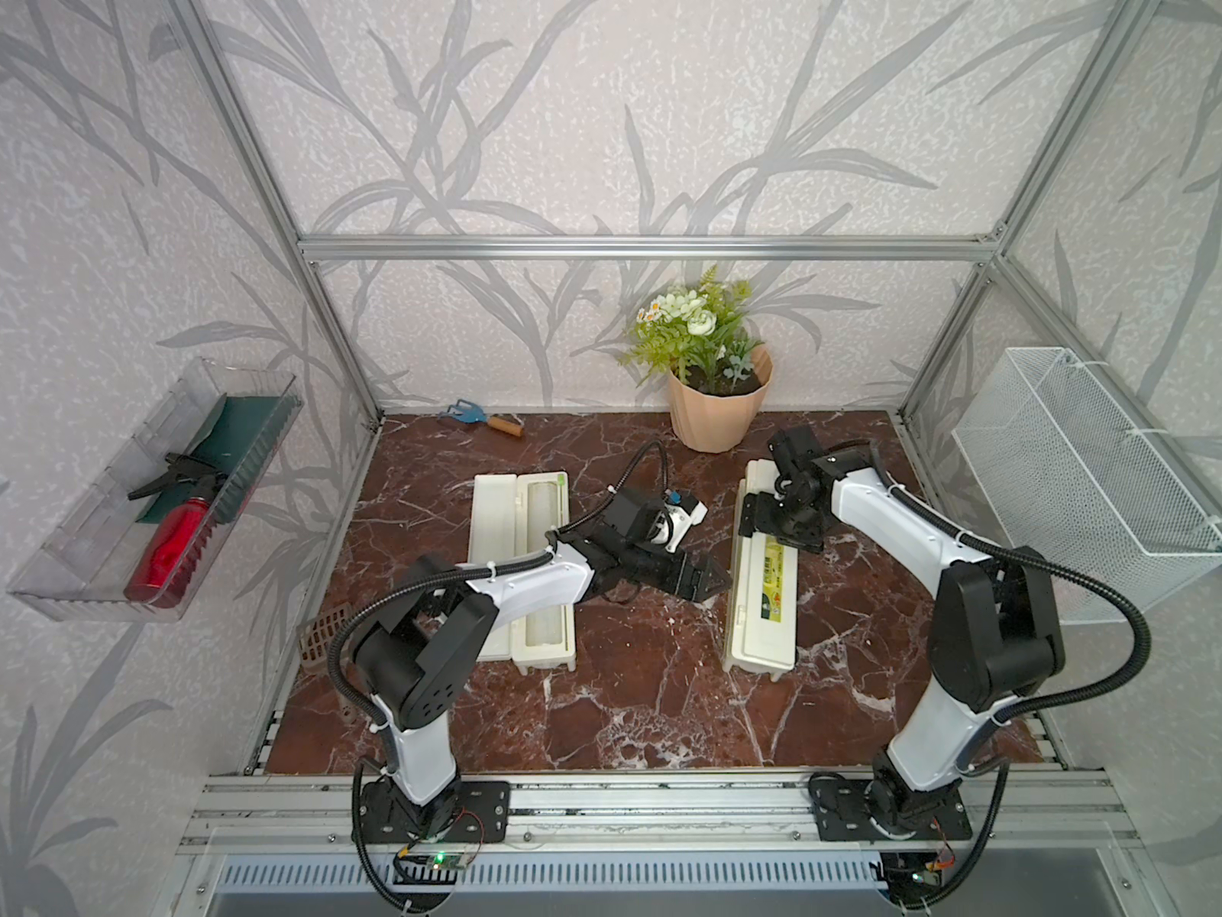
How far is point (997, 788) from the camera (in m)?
0.732
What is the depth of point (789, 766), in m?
0.797
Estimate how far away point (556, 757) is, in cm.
79.8
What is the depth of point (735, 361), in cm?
107.4
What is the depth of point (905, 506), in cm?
58.5
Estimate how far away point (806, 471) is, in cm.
69.0
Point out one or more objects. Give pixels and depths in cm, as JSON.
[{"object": "blue garden trowel", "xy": [461, 410], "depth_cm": 124.4}, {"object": "potted green plant", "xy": [696, 333], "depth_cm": 94.1}, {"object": "white wire basket", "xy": [1096, 514], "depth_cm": 64.5}]
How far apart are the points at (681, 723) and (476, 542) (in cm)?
42.5
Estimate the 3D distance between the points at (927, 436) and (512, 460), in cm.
89.1
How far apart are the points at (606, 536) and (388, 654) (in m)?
0.312
